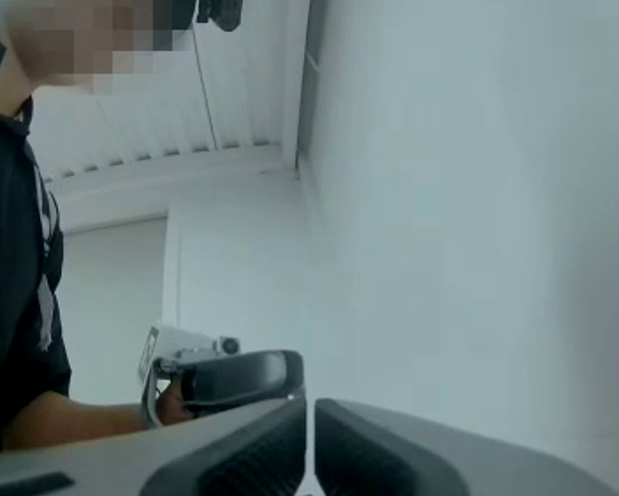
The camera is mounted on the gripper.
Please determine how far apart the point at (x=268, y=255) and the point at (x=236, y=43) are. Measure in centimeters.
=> 122.0 cm
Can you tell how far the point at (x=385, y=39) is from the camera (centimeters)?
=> 70.1 cm
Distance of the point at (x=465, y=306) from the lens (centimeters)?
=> 53.1 cm
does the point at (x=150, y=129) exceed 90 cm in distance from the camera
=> yes
